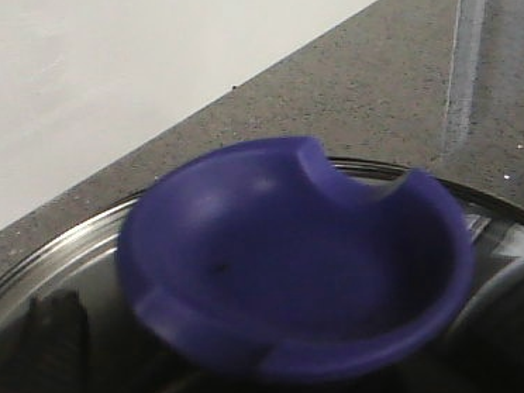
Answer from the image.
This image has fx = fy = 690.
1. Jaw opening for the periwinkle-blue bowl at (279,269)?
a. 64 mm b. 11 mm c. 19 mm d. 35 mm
a
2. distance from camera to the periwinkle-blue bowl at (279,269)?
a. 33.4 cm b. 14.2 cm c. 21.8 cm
b
